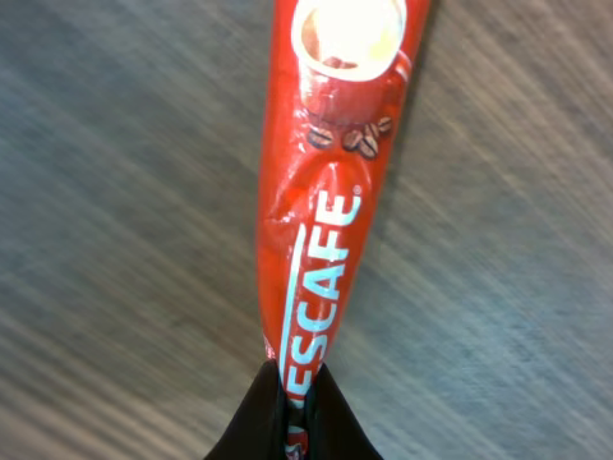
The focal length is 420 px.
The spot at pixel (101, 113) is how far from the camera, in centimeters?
8.1 centimeters.
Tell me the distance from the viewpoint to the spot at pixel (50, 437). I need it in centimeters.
10.0 centimeters.
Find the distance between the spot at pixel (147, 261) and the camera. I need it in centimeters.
9.0 centimeters.
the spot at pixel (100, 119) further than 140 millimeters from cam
No.
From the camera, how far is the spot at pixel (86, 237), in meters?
0.088 meters.
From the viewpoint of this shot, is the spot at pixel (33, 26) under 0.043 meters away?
No.
